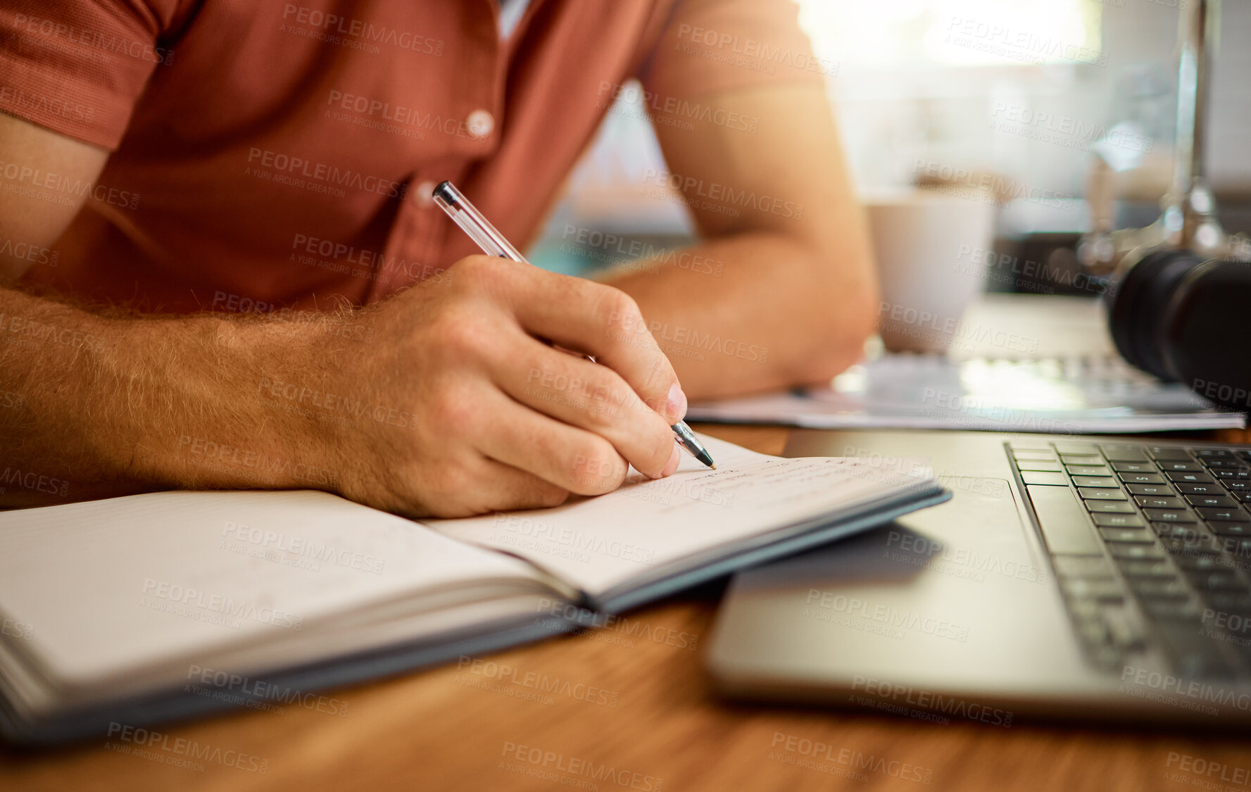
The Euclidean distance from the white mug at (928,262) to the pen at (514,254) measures 14.0 inches.
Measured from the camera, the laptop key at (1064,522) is 11.7 inches away.
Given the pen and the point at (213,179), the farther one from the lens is the point at (213,179).
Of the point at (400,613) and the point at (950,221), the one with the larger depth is the point at (950,221).
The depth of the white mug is 24.8 inches.
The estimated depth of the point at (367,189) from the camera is 20.6 inches.
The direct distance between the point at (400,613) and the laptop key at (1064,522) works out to 7.5 inches.
